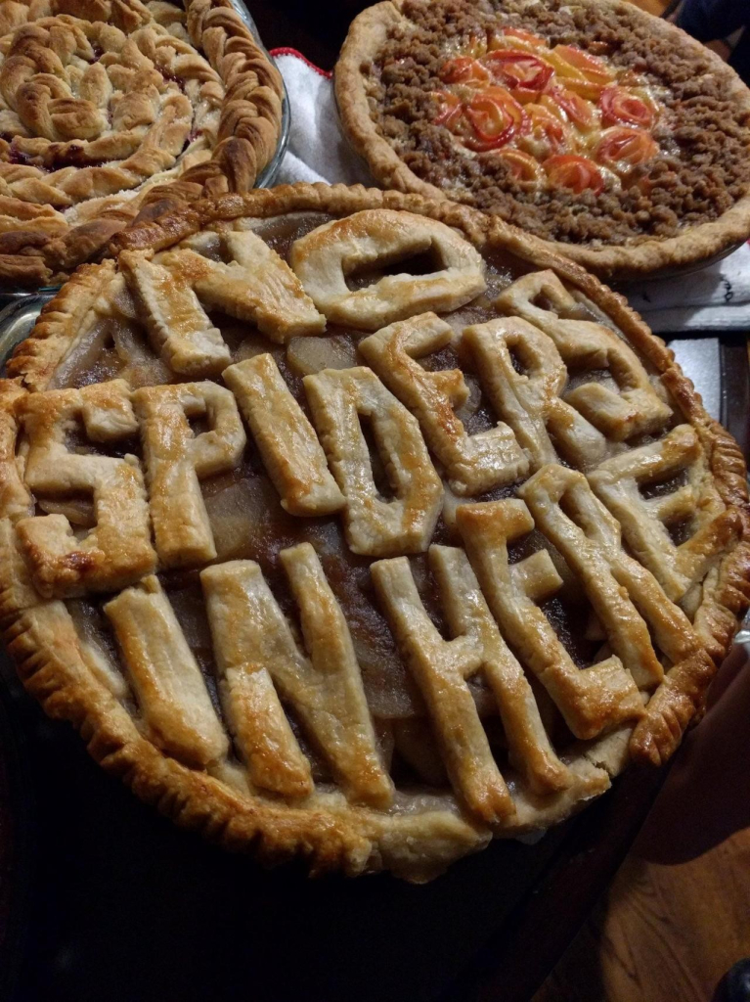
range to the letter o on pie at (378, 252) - 16.8 in
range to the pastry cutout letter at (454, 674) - 13.3 in
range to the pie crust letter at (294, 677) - 12.9 in
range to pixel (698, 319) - 21.6 in
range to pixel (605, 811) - 15.5 in
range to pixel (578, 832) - 15.3 in
